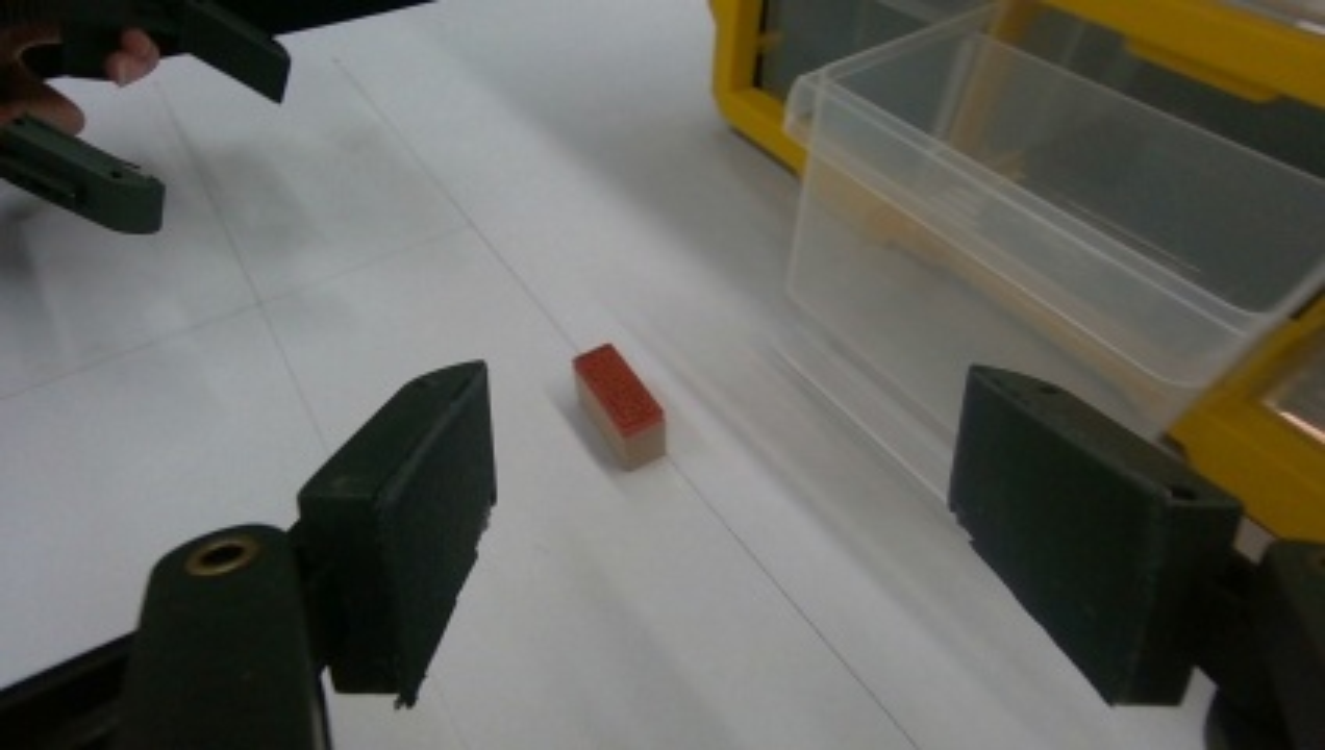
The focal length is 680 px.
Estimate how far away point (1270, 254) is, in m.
0.174
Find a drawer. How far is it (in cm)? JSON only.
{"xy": [1064, 235], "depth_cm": 13.8}
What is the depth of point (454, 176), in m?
0.330
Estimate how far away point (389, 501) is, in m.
0.067
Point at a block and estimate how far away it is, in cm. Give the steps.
Location: (620, 407)
Opposite edges: (585, 351), (656, 457)
Apparent size = sqrt((656 - 585)^2 + (457 - 351)^2) = 128 px
Real size: about 4.2 cm
Distance = focal length * real size / apparent size = 680 * 4.2 / 128 = 22.3 cm
